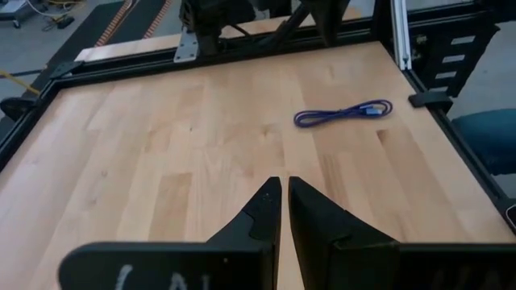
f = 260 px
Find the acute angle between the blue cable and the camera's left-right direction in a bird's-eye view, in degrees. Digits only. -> 5
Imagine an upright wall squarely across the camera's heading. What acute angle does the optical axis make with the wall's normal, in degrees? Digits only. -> 49
